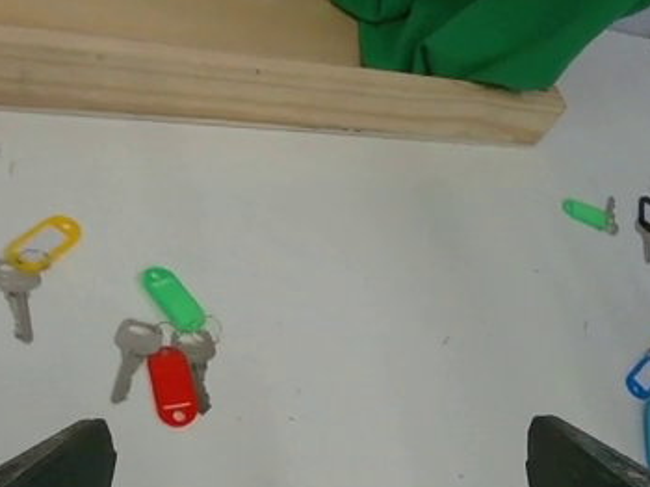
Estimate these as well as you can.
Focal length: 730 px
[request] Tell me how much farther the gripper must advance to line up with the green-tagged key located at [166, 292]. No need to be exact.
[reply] 8 in.
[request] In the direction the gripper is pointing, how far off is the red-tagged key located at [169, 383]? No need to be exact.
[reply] 6 in.
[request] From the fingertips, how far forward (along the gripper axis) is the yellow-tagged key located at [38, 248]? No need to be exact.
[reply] 9 in.
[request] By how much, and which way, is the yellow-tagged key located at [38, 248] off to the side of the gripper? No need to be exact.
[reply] Left by 6 in.
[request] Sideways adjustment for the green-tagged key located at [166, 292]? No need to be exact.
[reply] Left by 4 in.
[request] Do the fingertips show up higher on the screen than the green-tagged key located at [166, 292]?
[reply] No.
